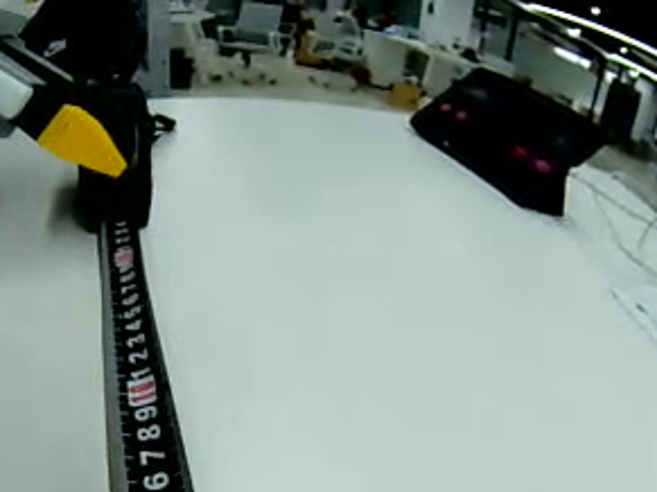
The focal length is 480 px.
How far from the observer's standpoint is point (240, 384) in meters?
0.179

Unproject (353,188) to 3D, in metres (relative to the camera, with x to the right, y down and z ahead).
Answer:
(0.022, -0.047, 0.392)

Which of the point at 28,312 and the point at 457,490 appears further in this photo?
the point at 28,312

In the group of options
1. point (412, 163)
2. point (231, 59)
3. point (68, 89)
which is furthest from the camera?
point (231, 59)

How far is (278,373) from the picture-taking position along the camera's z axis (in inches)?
7.44

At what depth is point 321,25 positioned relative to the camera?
17.064 ft

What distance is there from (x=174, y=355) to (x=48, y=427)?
0.205 ft

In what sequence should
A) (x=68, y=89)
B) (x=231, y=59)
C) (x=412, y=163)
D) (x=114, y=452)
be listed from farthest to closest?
(x=231, y=59), (x=412, y=163), (x=68, y=89), (x=114, y=452)

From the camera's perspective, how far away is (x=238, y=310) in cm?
22.2

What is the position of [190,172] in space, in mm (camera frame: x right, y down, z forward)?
(-107, -62, 376)

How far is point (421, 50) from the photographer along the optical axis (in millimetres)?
4469

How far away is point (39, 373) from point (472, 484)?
7.08 inches

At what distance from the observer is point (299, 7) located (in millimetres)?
5279

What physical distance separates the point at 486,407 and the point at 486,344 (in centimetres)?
4.5

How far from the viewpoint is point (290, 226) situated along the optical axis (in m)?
0.310

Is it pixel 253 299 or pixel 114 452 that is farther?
pixel 253 299

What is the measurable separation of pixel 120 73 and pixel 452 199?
0.888m

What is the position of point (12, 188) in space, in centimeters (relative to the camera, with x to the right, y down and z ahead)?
(-24.7, -6.3, 33.0)

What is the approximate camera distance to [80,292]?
21.8 cm

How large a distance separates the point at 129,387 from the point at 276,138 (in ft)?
1.177

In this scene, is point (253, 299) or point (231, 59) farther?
point (231, 59)

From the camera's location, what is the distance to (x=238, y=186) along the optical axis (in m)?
0.359

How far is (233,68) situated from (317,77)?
30.91 inches
